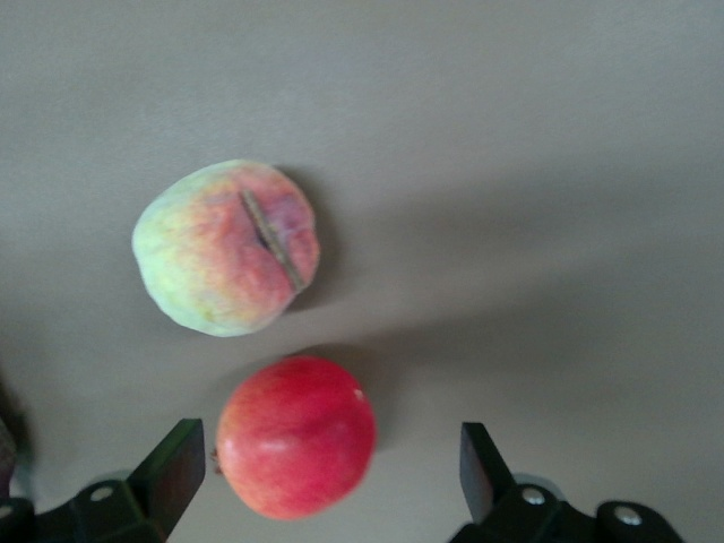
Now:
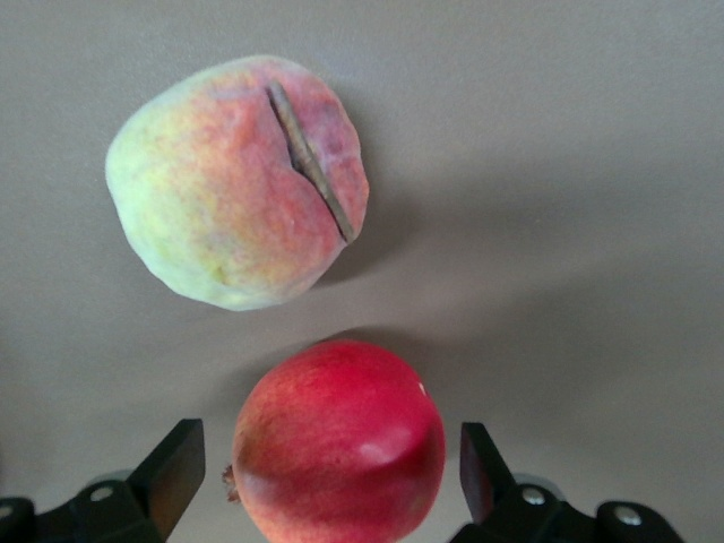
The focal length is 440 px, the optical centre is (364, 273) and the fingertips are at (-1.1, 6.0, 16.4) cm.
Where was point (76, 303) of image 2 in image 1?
[102, 322]
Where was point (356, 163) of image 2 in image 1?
[309, 232]
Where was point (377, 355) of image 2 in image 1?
[324, 368]
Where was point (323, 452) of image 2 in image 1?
[279, 437]
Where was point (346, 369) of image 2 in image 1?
[300, 378]
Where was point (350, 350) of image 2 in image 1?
[304, 364]
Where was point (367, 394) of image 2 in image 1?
[313, 396]
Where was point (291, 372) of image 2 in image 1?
[260, 380]
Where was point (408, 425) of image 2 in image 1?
[344, 418]
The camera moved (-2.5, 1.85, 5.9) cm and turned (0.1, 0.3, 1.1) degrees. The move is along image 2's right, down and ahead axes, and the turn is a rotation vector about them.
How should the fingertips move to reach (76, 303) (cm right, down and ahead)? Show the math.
In image 1: (102, 322)
Lens distortion: small
Without the rotation = (102, 322) rotated by (-0.1, -0.3, -1.1) degrees = (100, 328)
Shift in y = 328 - 303 = 25 px
Pixels from centre = 328 - 273 = 55 px
Depth = (focal length * move down - pixels from centre * move ahead) / shift = (440 * 1.85 - 55 * 5.9) / 25 = (814 - 324.5) / 25 = 489.5 / 25 = 19.6 cm
Right of the camera ~ -13.0 cm
Down from the camera ~ 1.4 cm
Offset = (right, down, depth) - fingertips = (-13.0, 1.4, 19.6) - (-1.1, 6.0, 16.4) = (-11.9, -4.6, 3.2) cm
Would the fingertips close on that exact spot? no
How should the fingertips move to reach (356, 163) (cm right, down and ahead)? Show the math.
In image 1: (309, 232)
Lens distortion: small
Without the rotation = (309, 232) rotated by (-0.1, -0.3, -1.1) degrees = (306, 234)
Shift in y = 234 - 163 = 71 px
Pixels from centre = 234 - 273 = -39 px
Depth = (focal length * move down - pixels from centre * move ahead) / shift = (440 * 1.85 - (-39) * 5.9) / 71 = (814 - (-230.1)) / 71 = 1044.1 / 71 = 14.7 cm
Right of the camera = (x - centre x) * depth / focal length = (356 - 364) * 14.7 / 440 = -0.3 cm
Down from the camera = (y - centre y) * depth / focal length = (163 - 273) * 14.7 / 440 = -3.7 cm
Offset = (right, down, depth) - fingertips = (-0.3, -3.7, 14.7) - (-1.1, 6.0, 16.4) = (0.8, -9.7, -1.7) cm
Would the fingertips close on that exact spot? no
